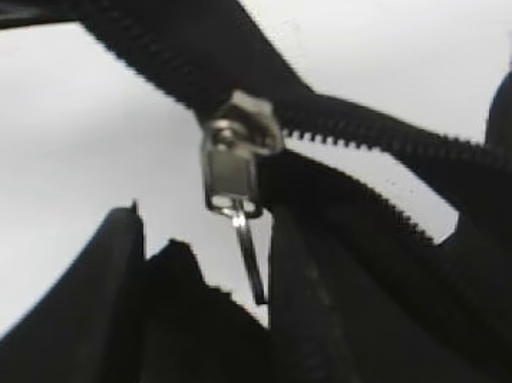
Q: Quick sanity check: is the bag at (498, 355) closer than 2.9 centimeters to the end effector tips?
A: No.
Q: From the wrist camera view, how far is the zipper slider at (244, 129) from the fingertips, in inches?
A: Around 1.6 inches.
